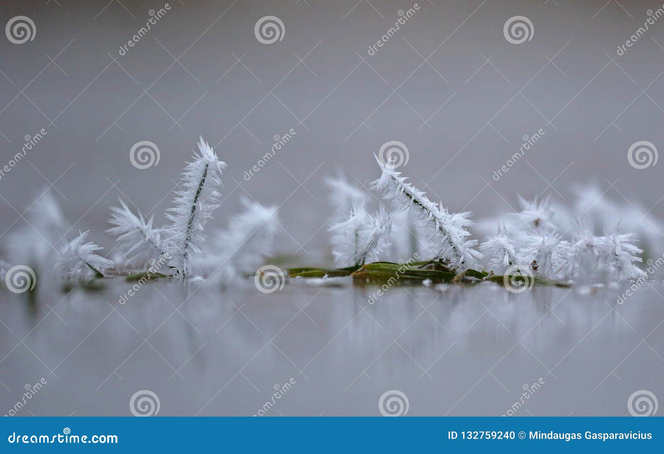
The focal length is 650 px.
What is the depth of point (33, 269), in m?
0.18
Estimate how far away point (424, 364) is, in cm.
15.1
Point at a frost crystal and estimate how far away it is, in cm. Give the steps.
Location: (193, 207)
Edge pixels: (176, 271), (211, 148)
Size in pixels = sqrt((211 - 176)^2 + (271 - 148)^2) = 128 px
True size: about 3.2 cm
Depth = focal length * true size / size in pixels = 650 * 3.2 / 128 = 16.2 cm
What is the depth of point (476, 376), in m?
0.15
